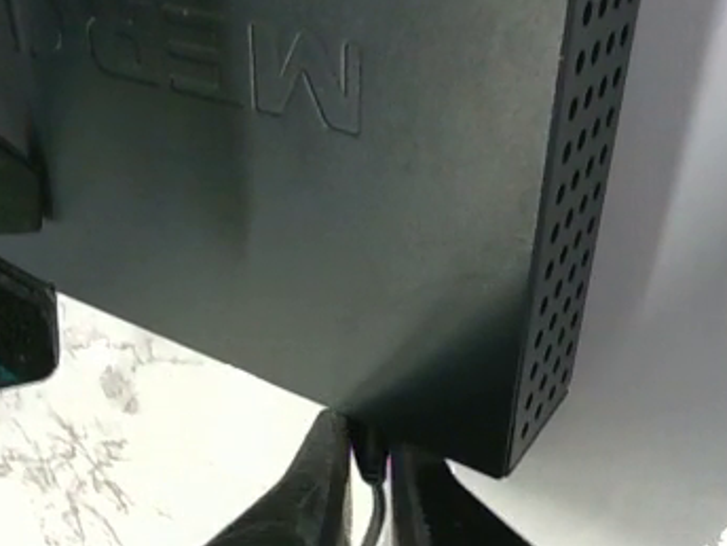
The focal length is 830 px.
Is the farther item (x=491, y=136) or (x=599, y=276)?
(x=599, y=276)

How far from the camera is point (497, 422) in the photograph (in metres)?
0.107

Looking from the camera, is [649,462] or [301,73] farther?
[649,462]

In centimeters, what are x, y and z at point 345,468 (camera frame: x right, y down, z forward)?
(-0.3, 2.9, 12.2)

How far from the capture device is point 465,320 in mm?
103

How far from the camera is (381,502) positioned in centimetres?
16.3

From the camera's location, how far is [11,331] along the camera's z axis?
0.330 ft

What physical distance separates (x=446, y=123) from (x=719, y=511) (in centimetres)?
7.6

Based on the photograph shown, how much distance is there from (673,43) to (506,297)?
37mm

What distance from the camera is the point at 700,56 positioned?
10.0 centimetres

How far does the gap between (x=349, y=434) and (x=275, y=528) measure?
45mm

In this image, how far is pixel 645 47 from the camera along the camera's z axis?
103mm

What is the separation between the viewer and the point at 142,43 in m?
0.114

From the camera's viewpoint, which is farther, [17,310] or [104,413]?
[104,413]

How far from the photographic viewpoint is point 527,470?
0.141 metres

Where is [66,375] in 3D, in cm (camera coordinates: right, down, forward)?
(-7.7, 2.7, 21.4)
